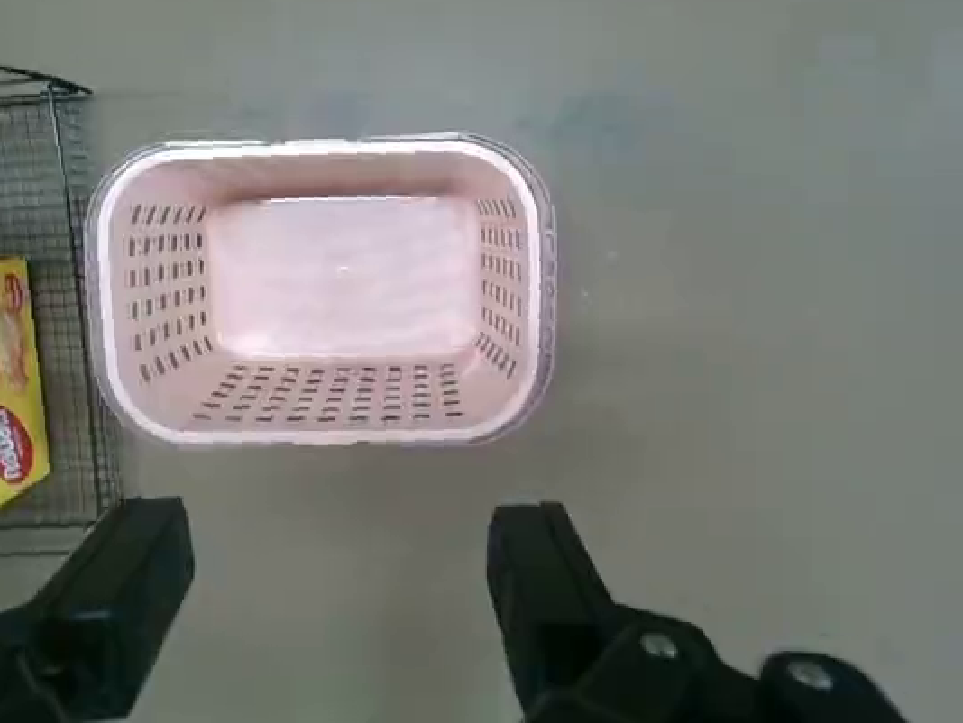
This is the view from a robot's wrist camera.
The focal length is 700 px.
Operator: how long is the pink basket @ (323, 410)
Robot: Approx. 301 mm
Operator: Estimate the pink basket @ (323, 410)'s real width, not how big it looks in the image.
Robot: Approx. 199 mm
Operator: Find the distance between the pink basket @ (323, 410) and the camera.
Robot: Approx. 508 mm
